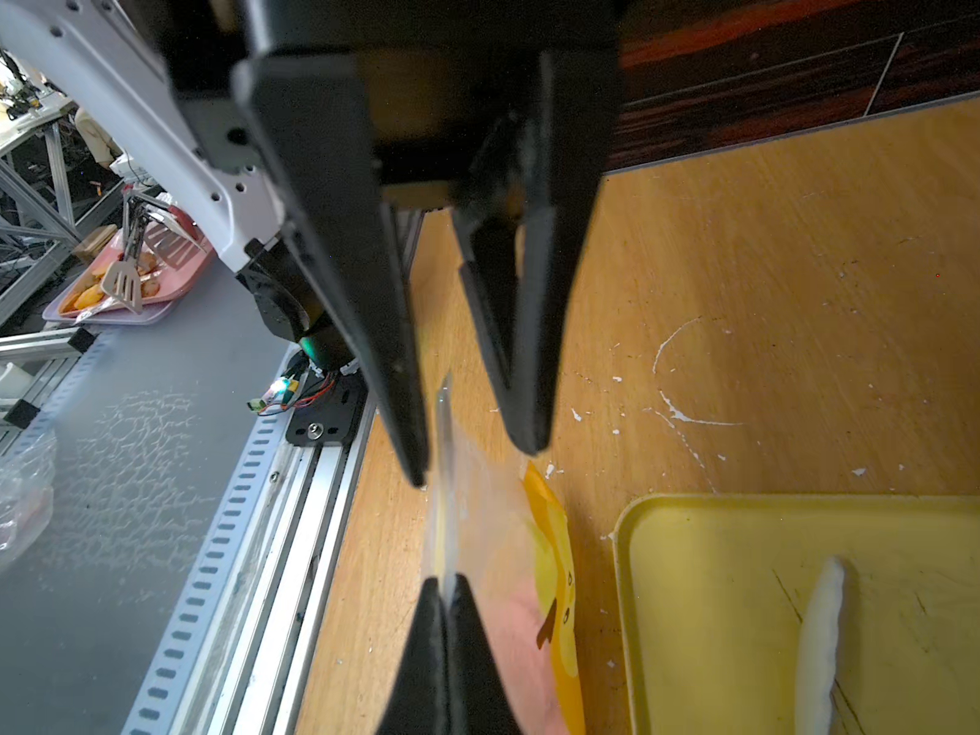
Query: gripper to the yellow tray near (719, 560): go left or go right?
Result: Right for the yellow tray near (719, 560).
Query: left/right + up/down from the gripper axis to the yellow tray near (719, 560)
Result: You'd move 16.5 cm right and 11.6 cm down.
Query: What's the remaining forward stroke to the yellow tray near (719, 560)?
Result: Something like 10.7 cm.
